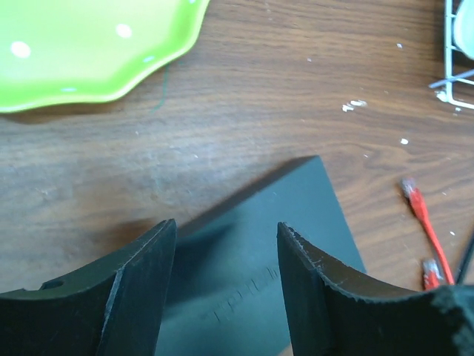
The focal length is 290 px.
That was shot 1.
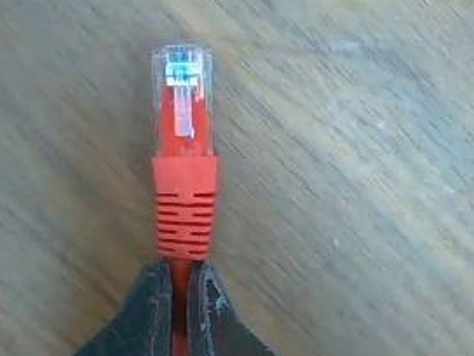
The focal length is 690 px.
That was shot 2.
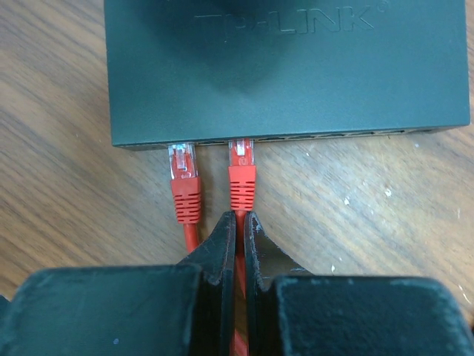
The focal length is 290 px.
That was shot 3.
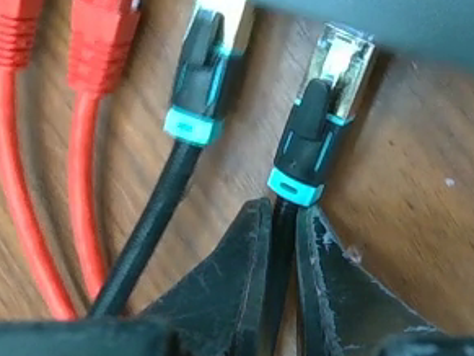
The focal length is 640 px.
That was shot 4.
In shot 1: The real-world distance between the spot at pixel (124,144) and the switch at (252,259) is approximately ten centimetres.
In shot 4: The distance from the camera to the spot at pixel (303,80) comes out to thirteen centimetres.
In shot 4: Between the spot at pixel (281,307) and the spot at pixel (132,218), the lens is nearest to the spot at pixel (281,307).
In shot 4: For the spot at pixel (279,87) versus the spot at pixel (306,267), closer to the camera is the spot at pixel (306,267).
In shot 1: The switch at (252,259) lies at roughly eighteen centimetres from the camera.
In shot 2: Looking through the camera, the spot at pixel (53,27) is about fourteen centimetres away.
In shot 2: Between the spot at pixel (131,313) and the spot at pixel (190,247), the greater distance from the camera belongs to the spot at pixel (190,247).
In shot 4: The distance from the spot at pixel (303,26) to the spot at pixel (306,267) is six centimetres.
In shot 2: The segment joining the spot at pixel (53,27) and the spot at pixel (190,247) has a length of six centimetres.
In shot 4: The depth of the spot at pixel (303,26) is fourteen centimetres.
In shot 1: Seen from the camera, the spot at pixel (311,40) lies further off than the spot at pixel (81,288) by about sixteen centimetres.
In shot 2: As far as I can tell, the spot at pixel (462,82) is fifteen centimetres from the camera.
